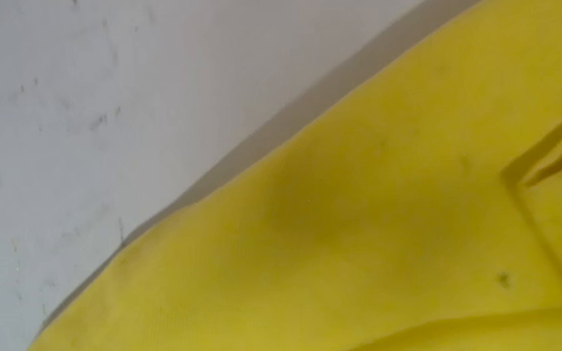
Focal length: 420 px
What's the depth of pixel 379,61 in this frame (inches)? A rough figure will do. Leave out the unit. 6
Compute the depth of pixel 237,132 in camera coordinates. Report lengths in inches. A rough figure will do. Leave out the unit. 7
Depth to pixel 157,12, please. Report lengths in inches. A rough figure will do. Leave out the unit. 7
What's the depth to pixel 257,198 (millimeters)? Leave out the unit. 162
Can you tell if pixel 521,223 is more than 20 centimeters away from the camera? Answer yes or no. No
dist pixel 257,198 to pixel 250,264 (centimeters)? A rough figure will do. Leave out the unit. 2
